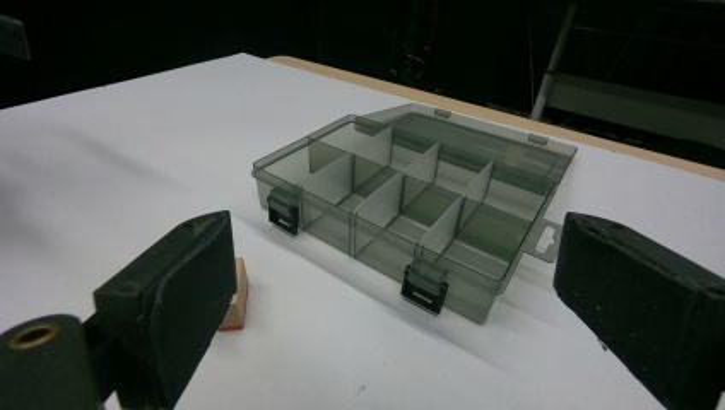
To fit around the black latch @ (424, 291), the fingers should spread 26 millimetres.
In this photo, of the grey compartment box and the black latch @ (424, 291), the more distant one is the grey compartment box.
